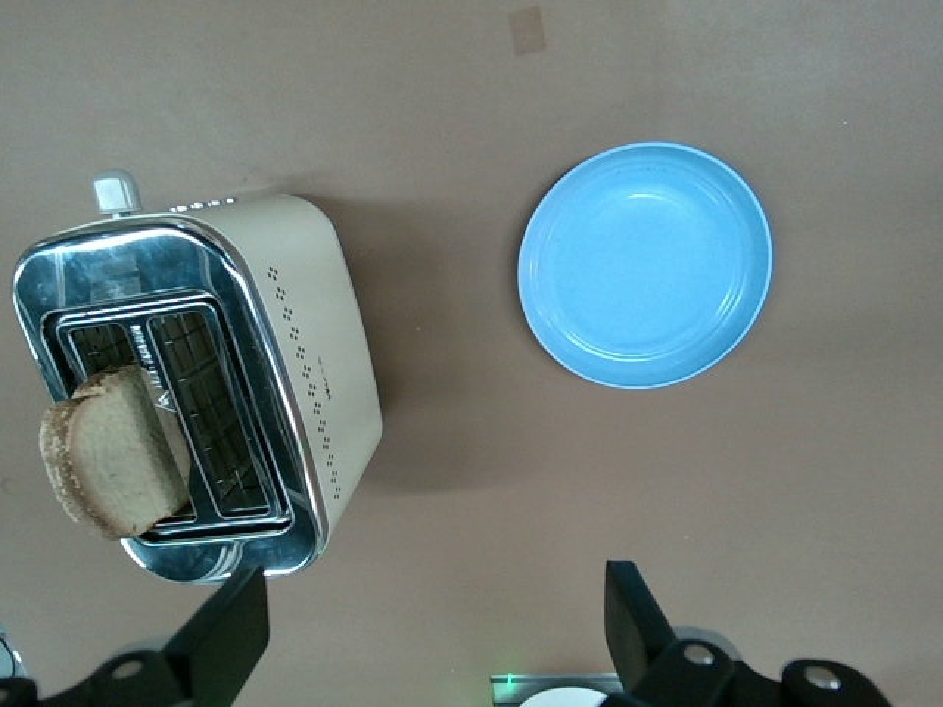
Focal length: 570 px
Does the blue plate at [647, 262] fall inside the right half of the frame?
Yes

If the blue plate at [647, 262] were pushed directly toward the centre of the photo, which way would it move in the image, left or right?
Left

Suppose the picture is shown in a mirror. Does the toaster at [316, 368] then appear on the right?
Yes

